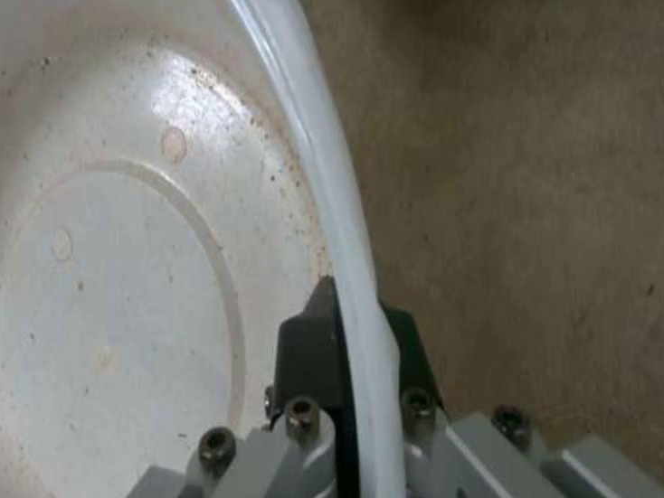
[INFO] far object the point at [143, 456] vs the point at [589, 106]: point at [589, 106]
[INFO] the point at [470, 332] to the point at [143, 456] dist (mm): 633
[INFO] the point at [470, 332] distance from viewpoint (mm): 726
[INFO] the point at [537, 261] camera distance (mm): 681
